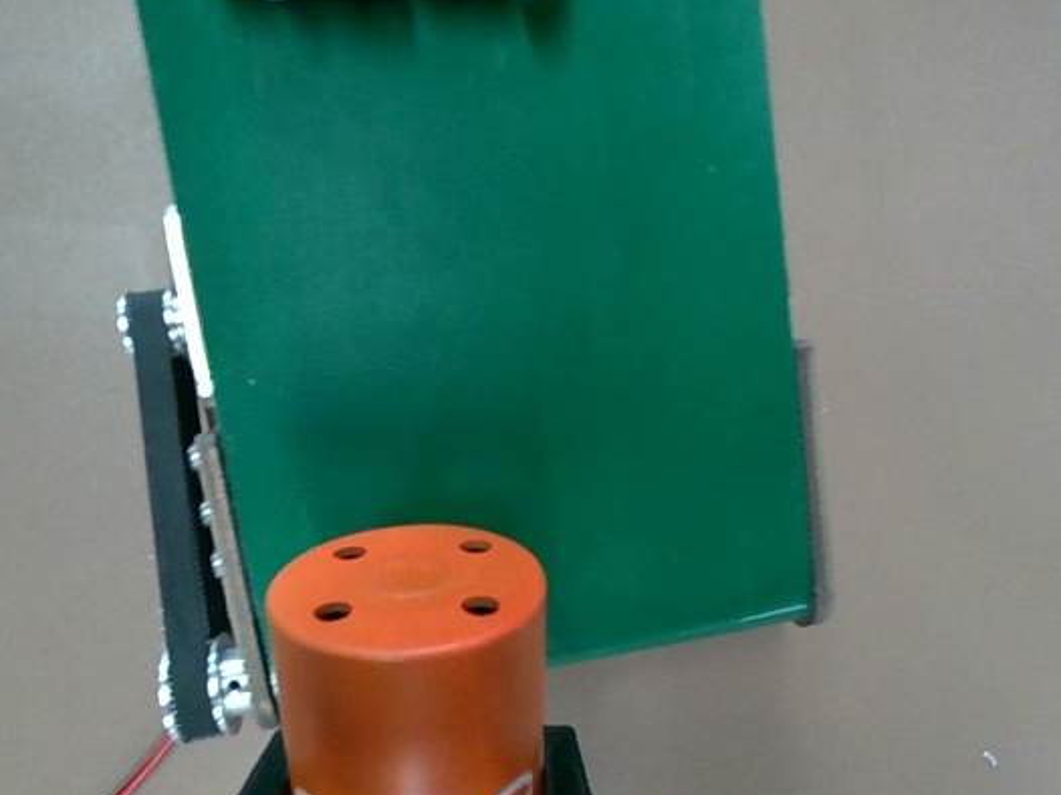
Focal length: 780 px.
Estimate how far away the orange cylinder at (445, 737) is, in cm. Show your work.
True size ≈ 4.1 cm
Edge pixels: (285, 737), (541, 737)
Size in the image = 541 − 285 = 256 px
Distance = focal length × true size / size in the image = 780 × 4.1 / 256 = 12.5 cm
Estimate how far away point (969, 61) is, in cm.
27.1
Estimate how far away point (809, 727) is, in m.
0.29
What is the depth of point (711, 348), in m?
0.20
